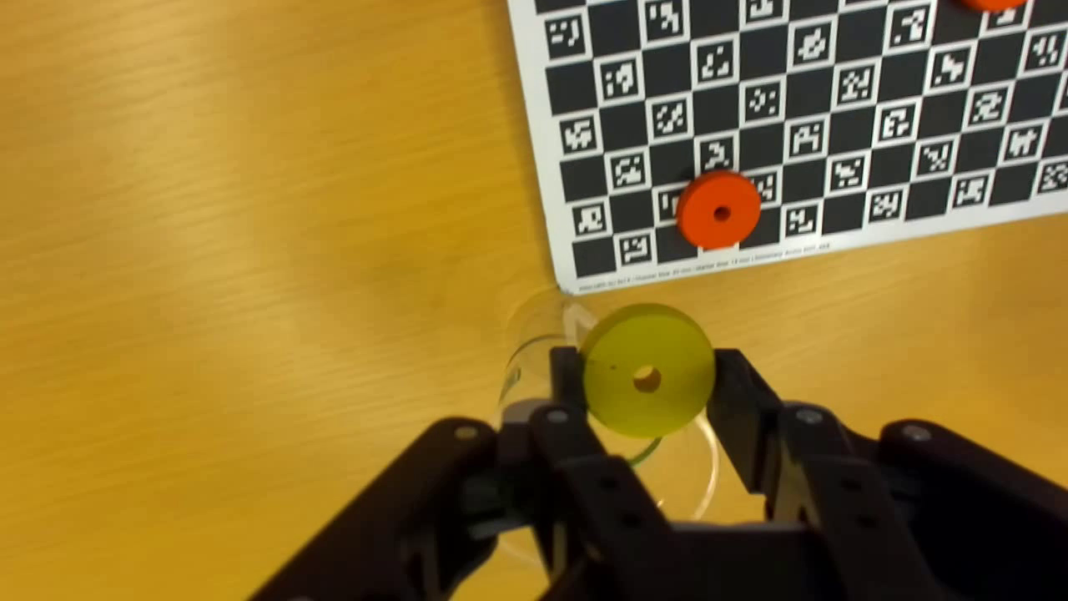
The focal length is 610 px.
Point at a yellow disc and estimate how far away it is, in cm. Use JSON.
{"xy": [652, 339], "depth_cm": 16.1}
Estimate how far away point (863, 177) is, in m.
0.28
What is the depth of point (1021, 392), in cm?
35.6
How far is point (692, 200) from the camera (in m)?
0.27
